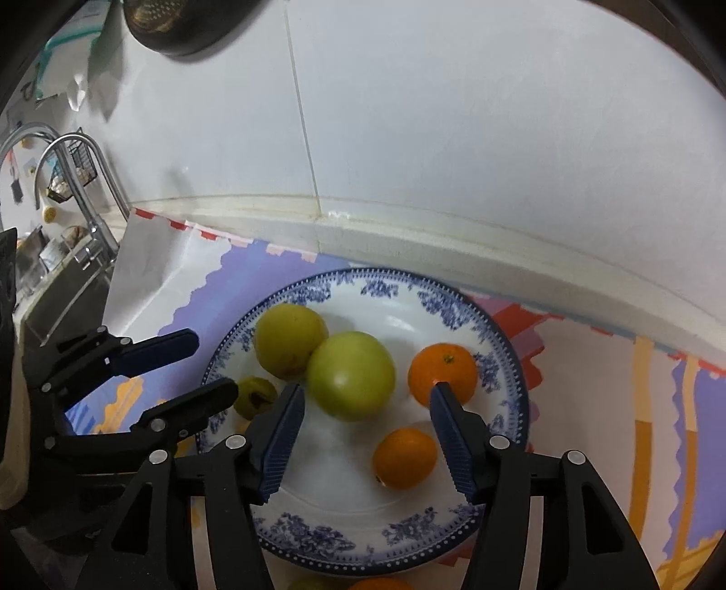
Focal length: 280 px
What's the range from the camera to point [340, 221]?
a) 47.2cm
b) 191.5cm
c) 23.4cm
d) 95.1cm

c) 23.4cm

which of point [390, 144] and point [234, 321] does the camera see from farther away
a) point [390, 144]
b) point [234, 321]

b) point [234, 321]

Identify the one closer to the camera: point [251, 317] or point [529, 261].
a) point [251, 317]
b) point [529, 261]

b) point [529, 261]

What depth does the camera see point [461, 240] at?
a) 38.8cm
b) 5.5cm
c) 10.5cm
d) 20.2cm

d) 20.2cm

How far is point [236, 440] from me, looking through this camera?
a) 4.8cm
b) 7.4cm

b) 7.4cm

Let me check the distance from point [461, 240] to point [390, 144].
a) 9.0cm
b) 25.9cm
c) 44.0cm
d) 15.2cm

a) 9.0cm

